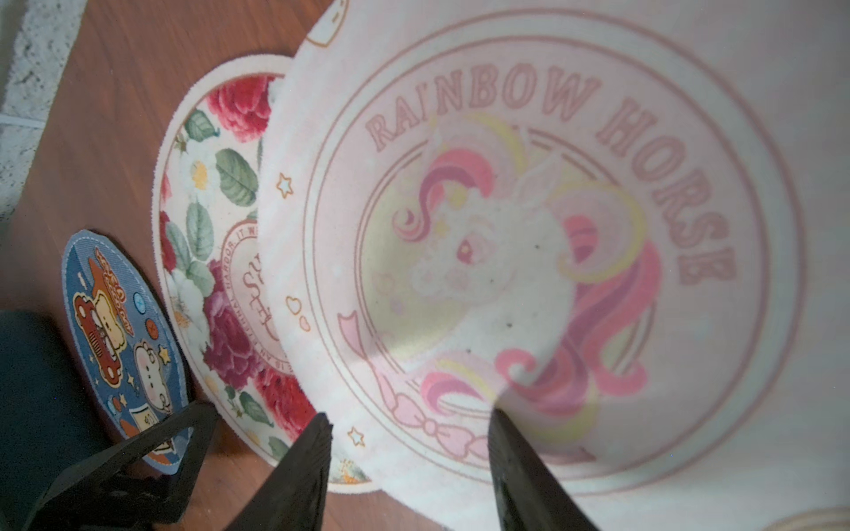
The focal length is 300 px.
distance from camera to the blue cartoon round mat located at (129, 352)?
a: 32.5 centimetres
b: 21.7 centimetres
b: 21.7 centimetres
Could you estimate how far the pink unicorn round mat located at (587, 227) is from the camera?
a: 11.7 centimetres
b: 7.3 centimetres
b: 7.3 centimetres
